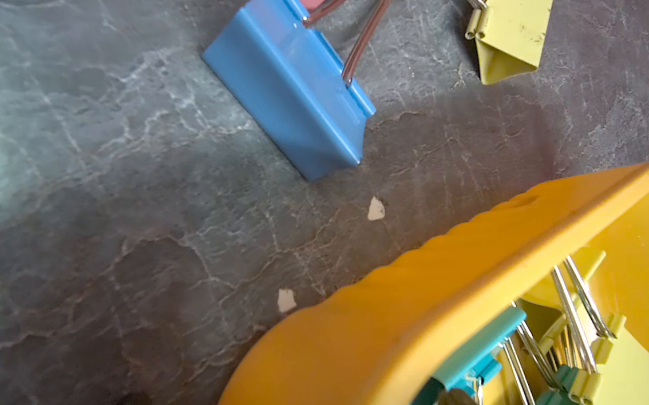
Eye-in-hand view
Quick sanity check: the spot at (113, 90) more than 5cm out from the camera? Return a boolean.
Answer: True
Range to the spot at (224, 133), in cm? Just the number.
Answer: 11.4
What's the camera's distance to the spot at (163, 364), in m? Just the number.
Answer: 0.101
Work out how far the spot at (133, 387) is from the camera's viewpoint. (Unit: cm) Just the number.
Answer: 9.6
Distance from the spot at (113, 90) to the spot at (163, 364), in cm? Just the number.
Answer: 6.9
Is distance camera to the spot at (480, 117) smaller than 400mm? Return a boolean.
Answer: True
